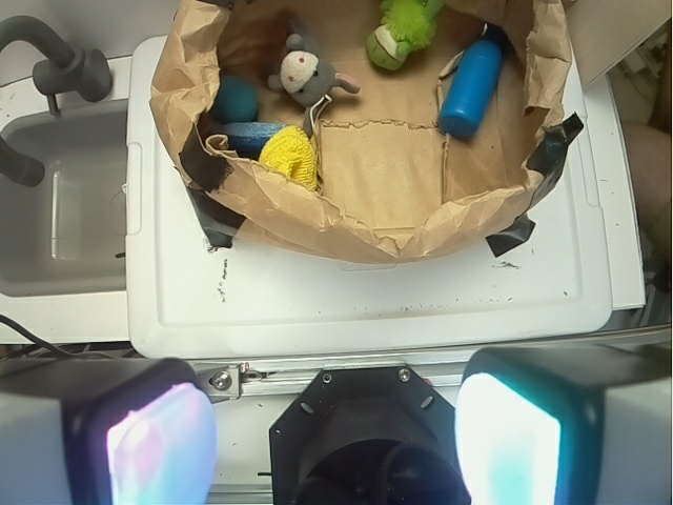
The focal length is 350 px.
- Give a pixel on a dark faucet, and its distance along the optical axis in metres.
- (63, 63), 0.283m
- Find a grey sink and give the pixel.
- (63, 210)
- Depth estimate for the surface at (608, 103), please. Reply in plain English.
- The camera depth at the surface at (608, 103) is 0.292m.
